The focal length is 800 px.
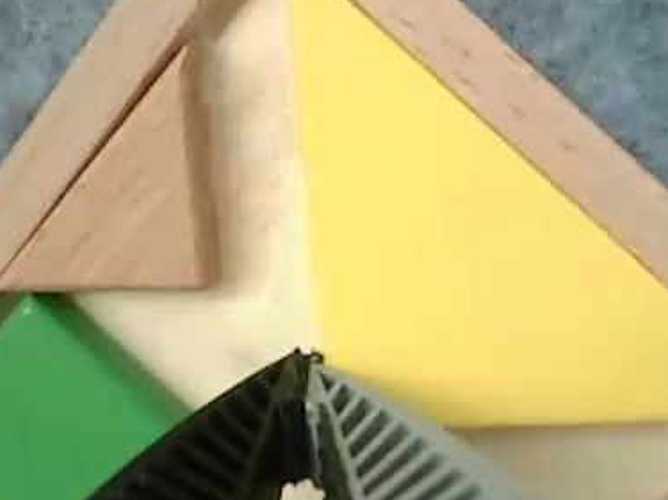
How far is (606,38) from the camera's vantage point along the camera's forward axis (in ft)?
0.377

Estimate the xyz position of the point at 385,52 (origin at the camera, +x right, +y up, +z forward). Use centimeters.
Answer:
(0.7, 2.7, 11.1)

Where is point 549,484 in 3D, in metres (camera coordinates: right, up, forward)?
(0.035, -0.038, 0.129)

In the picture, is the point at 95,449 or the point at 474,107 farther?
the point at 95,449

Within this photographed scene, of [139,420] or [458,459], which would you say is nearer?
[458,459]

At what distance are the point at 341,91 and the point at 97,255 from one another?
1.78 inches

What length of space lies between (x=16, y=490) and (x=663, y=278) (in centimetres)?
10.8

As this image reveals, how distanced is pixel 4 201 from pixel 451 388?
74 mm

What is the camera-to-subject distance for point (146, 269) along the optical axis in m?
0.122

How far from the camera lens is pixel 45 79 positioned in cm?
12.7

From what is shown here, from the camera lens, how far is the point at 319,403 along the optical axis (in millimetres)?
116

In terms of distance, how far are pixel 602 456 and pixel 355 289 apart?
0.156 ft

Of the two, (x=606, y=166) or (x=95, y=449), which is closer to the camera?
(x=606, y=166)

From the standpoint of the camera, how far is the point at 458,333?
12.0 cm

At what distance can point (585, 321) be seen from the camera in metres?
0.116

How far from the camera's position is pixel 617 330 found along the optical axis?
0.115 m

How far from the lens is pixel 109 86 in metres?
0.117

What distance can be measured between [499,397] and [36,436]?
7.5 cm

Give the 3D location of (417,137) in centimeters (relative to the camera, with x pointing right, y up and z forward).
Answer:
(1.2, 1.6, 11.3)

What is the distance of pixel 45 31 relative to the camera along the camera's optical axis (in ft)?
0.411
